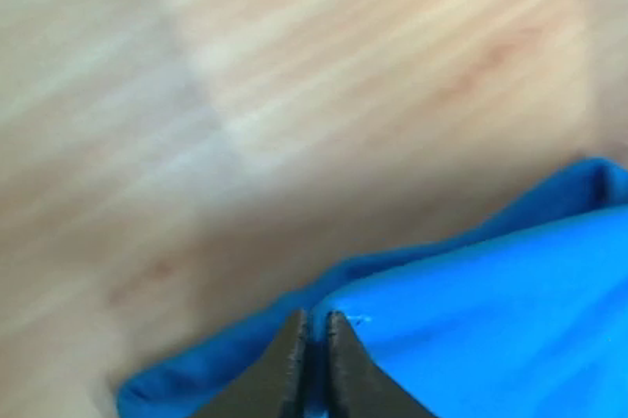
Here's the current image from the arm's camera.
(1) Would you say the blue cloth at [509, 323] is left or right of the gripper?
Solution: Right.
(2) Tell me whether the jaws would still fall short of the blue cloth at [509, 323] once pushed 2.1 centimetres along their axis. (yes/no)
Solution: Yes.
